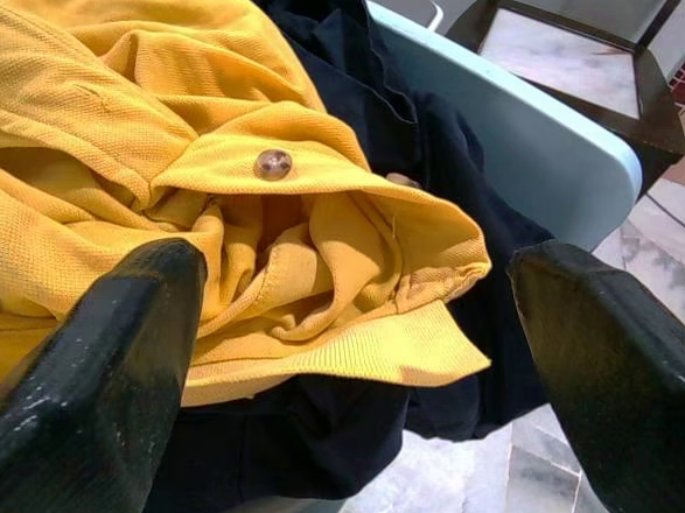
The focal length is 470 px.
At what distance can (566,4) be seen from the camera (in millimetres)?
1026

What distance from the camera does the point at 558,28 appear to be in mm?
928

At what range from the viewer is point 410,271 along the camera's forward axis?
0.181 m

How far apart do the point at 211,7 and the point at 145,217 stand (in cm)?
9.6

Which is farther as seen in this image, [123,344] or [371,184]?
[371,184]

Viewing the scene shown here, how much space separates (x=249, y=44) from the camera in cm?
18.1

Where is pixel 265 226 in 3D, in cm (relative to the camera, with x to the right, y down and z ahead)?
(-2.9, -1.1, 17.9)

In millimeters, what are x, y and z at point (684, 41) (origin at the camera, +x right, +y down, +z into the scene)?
(723, -456, 980)

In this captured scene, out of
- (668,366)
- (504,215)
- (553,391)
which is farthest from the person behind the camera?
(504,215)

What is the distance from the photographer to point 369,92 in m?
0.235

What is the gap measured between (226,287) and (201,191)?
0.105ft

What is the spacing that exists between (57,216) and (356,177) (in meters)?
0.087

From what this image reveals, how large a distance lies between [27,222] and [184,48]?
0.084 m

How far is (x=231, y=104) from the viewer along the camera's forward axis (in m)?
0.167

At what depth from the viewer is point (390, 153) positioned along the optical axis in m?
0.240

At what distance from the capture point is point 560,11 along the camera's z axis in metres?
1.041

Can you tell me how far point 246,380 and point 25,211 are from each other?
0.250 ft

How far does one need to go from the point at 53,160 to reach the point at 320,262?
0.089 meters

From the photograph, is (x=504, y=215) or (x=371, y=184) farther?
(x=504, y=215)

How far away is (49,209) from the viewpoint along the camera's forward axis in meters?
0.135

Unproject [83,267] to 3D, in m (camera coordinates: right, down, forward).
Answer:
(-0.066, 0.003, 0.123)

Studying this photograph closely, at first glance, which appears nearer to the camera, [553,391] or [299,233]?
[553,391]

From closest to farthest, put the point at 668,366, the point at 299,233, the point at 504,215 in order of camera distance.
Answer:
the point at 668,366
the point at 299,233
the point at 504,215
